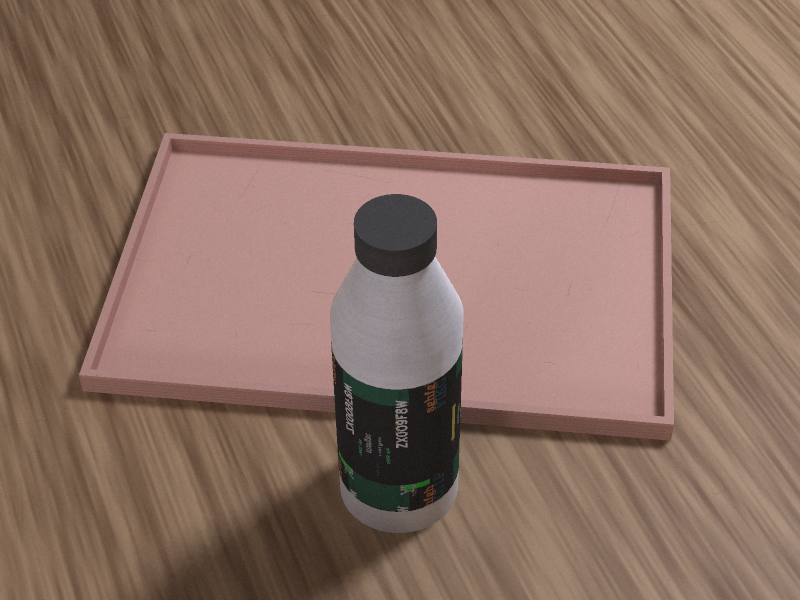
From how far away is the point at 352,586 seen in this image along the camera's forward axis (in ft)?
2.006

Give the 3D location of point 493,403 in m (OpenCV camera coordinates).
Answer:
(0.041, 0.046, 0.664)

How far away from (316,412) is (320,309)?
62 mm

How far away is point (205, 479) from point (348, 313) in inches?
5.37

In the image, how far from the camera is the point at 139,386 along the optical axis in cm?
67.9

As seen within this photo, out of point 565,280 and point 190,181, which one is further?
point 190,181

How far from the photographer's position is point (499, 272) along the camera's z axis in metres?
0.734

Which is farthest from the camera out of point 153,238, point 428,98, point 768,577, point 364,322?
point 428,98

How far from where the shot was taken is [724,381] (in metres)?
0.687

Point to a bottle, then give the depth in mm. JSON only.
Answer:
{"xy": [397, 370], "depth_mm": 556}

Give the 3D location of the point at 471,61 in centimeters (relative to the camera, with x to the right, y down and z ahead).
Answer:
(4.1, -13.7, 85.9)

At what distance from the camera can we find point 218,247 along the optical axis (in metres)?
0.748

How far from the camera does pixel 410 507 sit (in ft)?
2.026

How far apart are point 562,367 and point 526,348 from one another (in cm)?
2.0

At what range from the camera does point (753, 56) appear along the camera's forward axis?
860 millimetres

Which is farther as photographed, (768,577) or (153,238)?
(153,238)

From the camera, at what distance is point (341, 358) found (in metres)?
0.568

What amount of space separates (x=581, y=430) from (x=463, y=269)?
0.370ft
